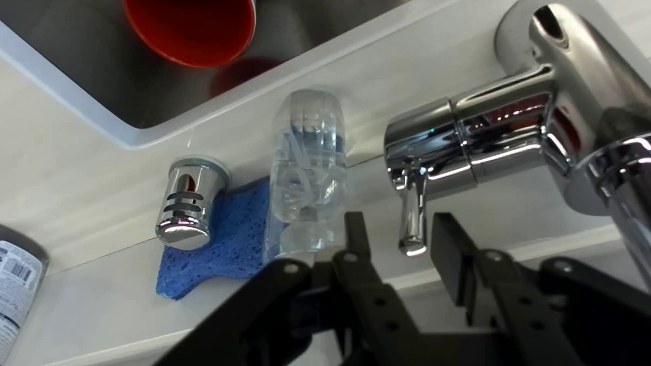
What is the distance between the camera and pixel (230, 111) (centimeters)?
~26.6 cm
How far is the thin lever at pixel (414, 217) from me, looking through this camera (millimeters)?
~159 mm
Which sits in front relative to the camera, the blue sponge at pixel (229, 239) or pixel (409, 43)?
pixel (409, 43)
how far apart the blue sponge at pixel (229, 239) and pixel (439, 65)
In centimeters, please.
~18.0 cm
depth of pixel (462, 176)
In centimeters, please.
~19.4 cm
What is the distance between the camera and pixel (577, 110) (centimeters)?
~16.6 cm
